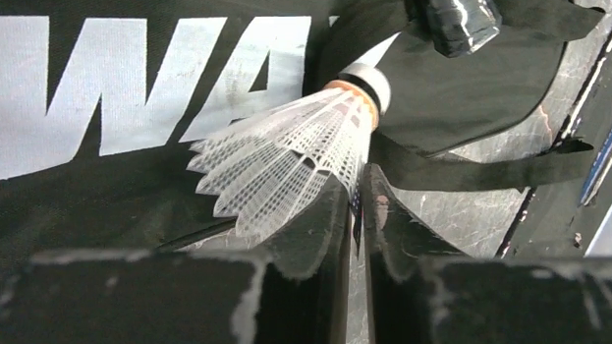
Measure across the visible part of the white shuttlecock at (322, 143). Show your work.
Physical size ≈ 6.7 cm
Edges: (218, 195), (380, 115)
Apparent size = sqrt((380 - 218)^2 + (195 - 115)^2) = 181 px
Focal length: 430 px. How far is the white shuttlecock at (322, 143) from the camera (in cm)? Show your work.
Distance from the camera = focal length * physical size / apparent size = 430 * 6.7 / 181 = 15.9 cm
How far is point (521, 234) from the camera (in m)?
0.313
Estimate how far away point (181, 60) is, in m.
0.144
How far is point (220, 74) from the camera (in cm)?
15.4
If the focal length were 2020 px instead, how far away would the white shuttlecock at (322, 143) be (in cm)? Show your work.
Distance from the camera = focal length * physical size / apparent size = 2020 * 6.7 / 181 = 74.8 cm
